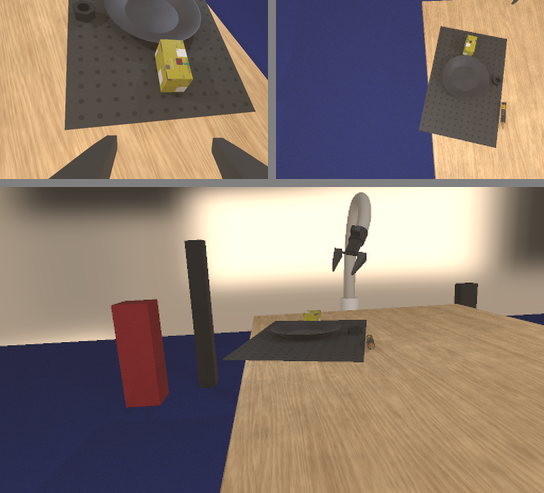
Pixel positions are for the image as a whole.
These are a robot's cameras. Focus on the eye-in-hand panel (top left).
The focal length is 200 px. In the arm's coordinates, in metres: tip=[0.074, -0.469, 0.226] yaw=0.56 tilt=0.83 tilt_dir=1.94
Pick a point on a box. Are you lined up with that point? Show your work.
Box: pixel (172, 66)
Going straight down, the gripper lands at: (132, 174)
Gap right in the image ≈ 0.051 m
Gap up in the image ≈ 0.168 m
Image right, in the arm's axes = (cos(yaw), sin(yaw)) = (cos(0.56), sin(0.56)) = (0.847, 0.531)
Image up, in the arm's axes = (-sin(yaw), cos(yaw)) = (-0.531, 0.847)
Move = gap right × image right + gap up × image up = 0.051 × (0.847, 0.531) + 0.168 × (-0.531, 0.847) = (-0.046, 0.169) m
Target = tip + move = (0.074, -0.469) + (-0.046, 0.169) = (0.028, -0.300) m
Length of the move = √((-0.046)² + 0.169²) = 0.175 m
Lined up (within 0.02 m)? 0.175 ≥ 0.02, so no
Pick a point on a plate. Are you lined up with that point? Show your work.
Plate: pixel (152, 8)
Going straight down, the gripper lands at: (132, 174)
Gap right in the image ≈ 0.018 m
Gap up in the image ≈ 0.363 m
Image right, in the arm's axes = (cos(yaw), sin(yaw)) = (cos(0.56), sin(0.56)) = (0.847, 0.531)
Image up, in the arm's axes = (-sin(yaw), cos(yaw)) = (-0.531, 0.847)
Move = gap right × image right + gap up × image up = 0.018 × (0.847, 0.531) + 0.363 × (-0.531, 0.847) = (-0.178, 0.317) m
Target = tip + move = (0.074, -0.469) + (-0.178, 0.317) = (-0.104, -0.152) m
Length of the move = √((-0.178)² + 0.317²) = 0.364 m
Lined up (within 0.02 m)? 0.364 ≥ 0.02, so no
